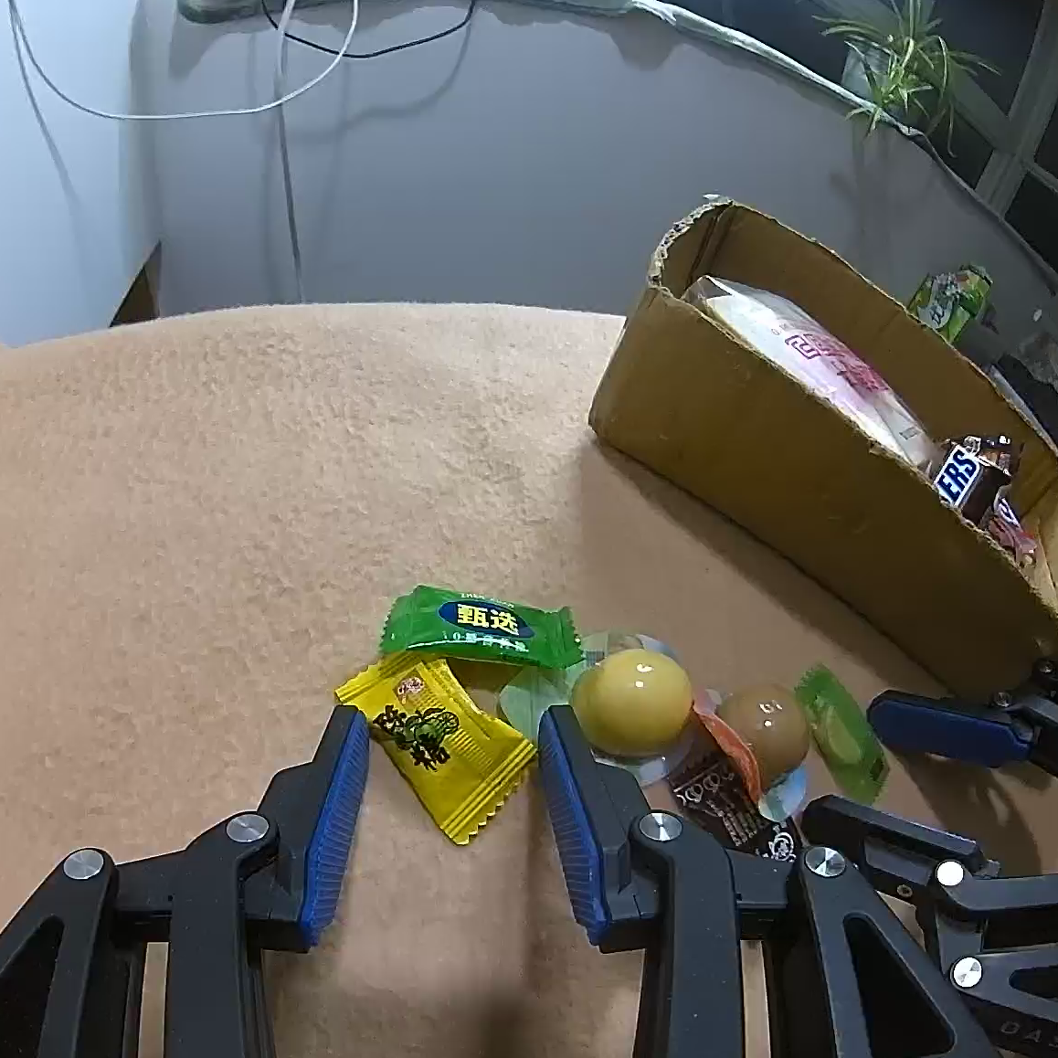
Question: When swapping the yellow candy @ (634, 701) and the green candy @ (430, 618), which object travels toward the left of the frame: the green candy @ (430, 618) or the yellow candy @ (634, 701)?
Answer: the yellow candy

Question: Would pushing the green candy @ (430, 618) away from the yellow candy @ (634, 701) send it rightward in this image?
Answer: no

